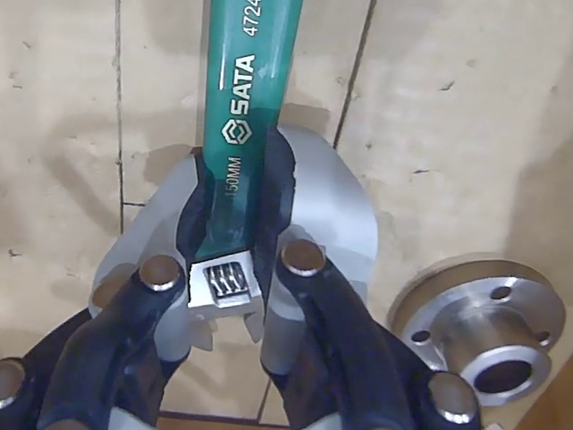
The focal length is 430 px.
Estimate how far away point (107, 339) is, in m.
0.074
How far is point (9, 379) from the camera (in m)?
0.070
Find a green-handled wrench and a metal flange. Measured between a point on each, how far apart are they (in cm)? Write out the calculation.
Green-handled wrench: pixel (255, 63), depth ≈ 10.4 cm
Metal flange: pixel (483, 333), depth ≈ 13.0 cm
Offset in the image plane ≈ 10.6 cm
Depth offset = 13.0 − 10.4 = 2.6 cm
Straight-line distance = √(offset in the image plane² + depth offset²) = √(10.6² + 2.6²) = 10.9 cm
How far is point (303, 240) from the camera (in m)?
0.090
